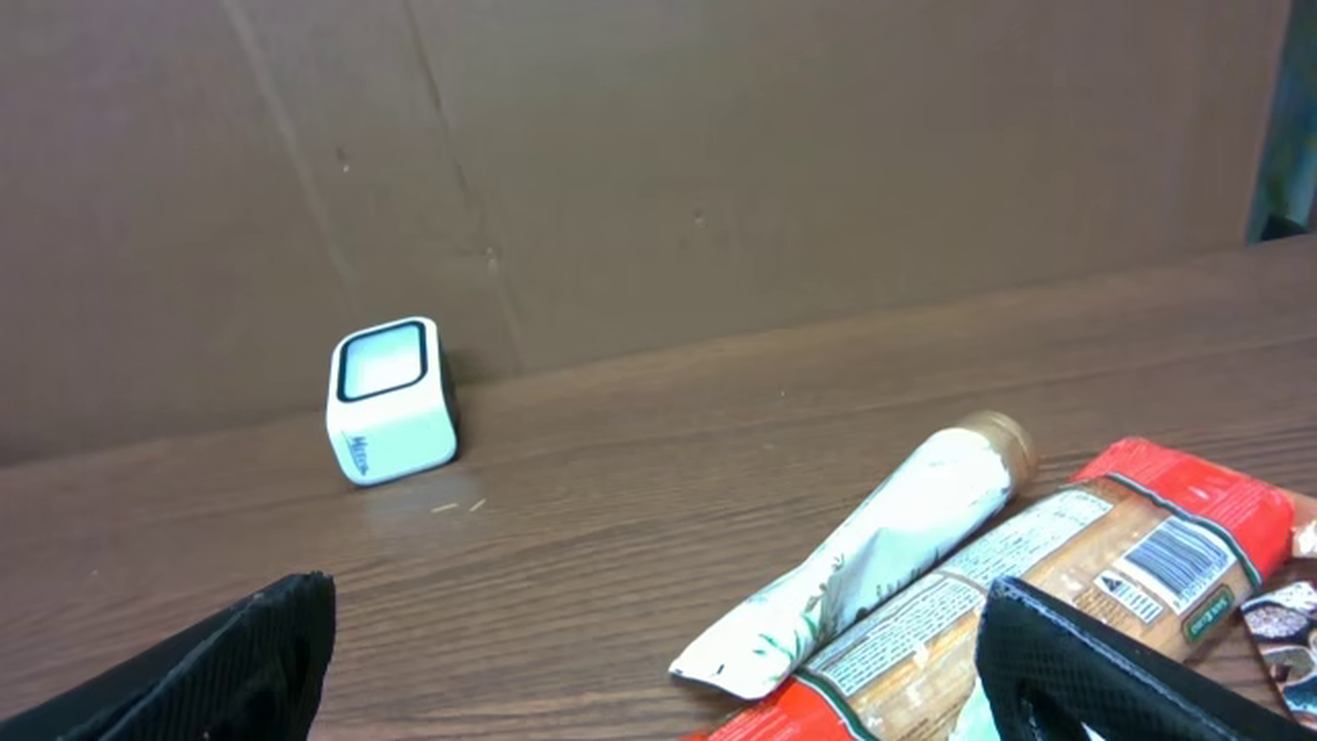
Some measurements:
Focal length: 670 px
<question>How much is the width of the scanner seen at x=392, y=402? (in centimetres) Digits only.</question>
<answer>9.3</answer>
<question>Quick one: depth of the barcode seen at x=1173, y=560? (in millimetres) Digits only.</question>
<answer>270</answer>
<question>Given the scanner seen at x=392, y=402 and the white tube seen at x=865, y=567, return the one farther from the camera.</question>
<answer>scanner</answer>
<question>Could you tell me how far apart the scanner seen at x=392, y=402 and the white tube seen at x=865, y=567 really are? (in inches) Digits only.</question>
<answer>14.4</answer>
